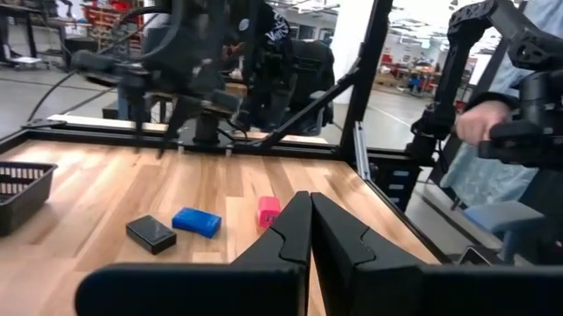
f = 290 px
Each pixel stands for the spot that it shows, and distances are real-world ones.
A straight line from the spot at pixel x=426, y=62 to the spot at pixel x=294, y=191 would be 4.50 m long.
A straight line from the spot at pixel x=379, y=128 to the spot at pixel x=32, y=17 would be 4.83 m long.
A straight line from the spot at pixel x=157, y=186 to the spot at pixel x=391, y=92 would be 4.52 m long.
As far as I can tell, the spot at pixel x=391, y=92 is 4.44 m from the camera.
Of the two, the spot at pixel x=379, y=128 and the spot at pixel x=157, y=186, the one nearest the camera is the spot at pixel x=157, y=186.
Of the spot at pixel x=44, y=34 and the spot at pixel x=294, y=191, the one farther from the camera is the spot at pixel x=44, y=34.
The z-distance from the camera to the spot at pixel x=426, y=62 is 4.23 m.
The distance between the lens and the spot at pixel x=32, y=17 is 3.78 m.
